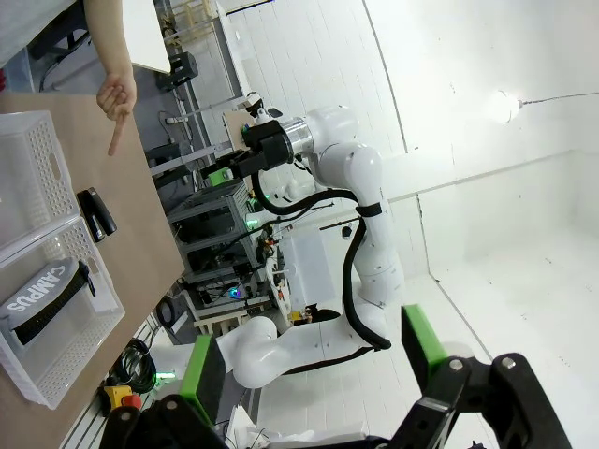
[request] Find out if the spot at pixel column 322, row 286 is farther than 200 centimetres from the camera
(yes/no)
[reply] yes
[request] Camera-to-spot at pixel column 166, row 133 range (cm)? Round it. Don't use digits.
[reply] three hundred six centimetres
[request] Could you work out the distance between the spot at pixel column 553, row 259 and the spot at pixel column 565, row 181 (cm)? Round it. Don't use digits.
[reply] one hundred thirty-eight centimetres
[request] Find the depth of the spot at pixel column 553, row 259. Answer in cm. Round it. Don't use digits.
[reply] three hundred eighty centimetres
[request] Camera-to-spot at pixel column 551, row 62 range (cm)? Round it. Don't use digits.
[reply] three hundred fifty-four centimetres
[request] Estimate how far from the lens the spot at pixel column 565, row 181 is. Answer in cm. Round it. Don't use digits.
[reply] four hundred sixteen centimetres
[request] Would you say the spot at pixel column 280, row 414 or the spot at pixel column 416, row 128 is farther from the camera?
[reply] the spot at pixel column 416, row 128
